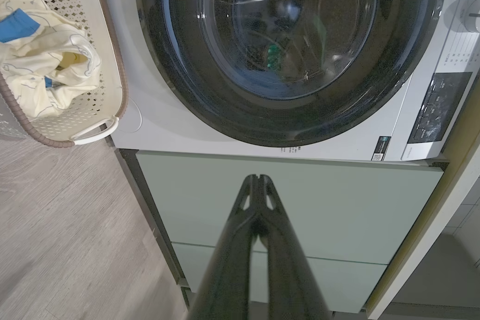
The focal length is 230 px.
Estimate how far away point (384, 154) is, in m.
0.51
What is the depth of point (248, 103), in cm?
46.3
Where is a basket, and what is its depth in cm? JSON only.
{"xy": [97, 108], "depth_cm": 45.5}
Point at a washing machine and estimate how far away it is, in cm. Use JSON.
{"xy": [303, 72], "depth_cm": 45.0}
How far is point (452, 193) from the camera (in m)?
0.51
